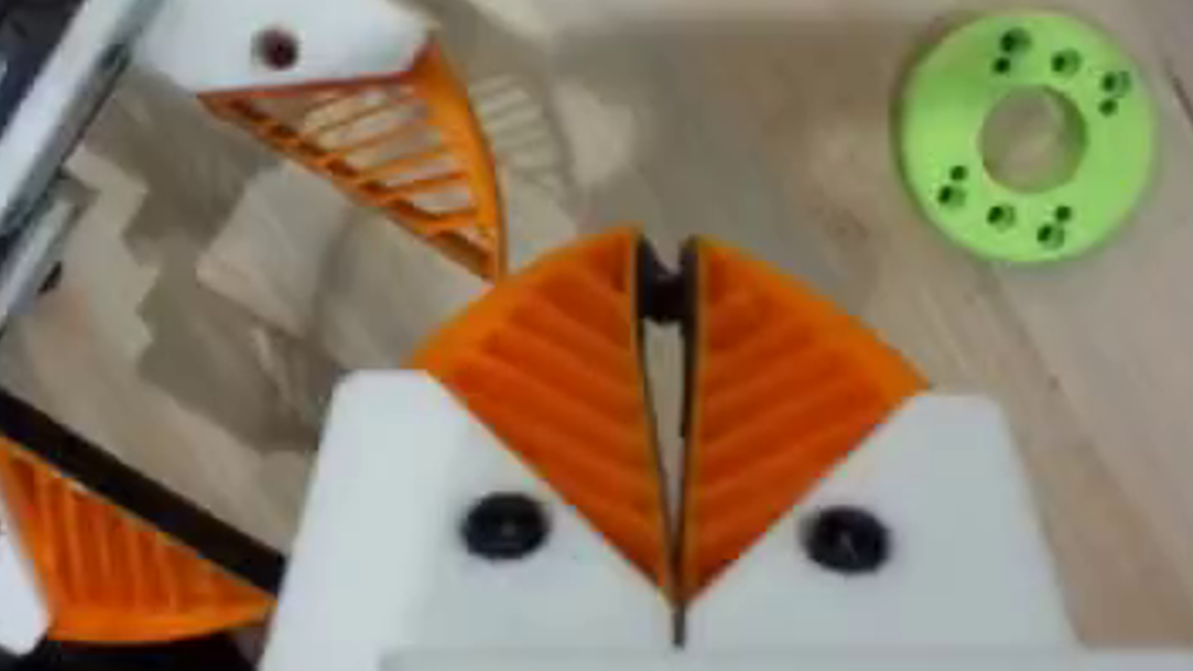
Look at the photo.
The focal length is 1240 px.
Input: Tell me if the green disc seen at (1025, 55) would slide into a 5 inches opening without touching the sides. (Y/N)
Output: Y
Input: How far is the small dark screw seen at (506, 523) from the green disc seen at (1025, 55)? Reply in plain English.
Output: About 13.0 inches apart.
